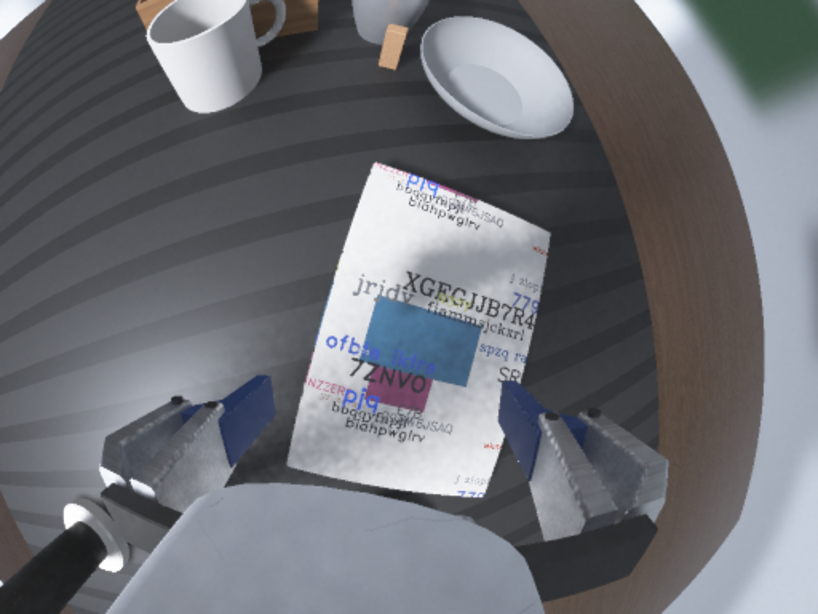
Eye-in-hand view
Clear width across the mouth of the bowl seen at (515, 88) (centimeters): 17cm
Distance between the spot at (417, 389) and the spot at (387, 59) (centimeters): 31cm
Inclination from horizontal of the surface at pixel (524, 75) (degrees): 38°
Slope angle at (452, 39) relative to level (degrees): 46°
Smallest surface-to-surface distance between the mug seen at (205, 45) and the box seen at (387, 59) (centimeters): 10cm
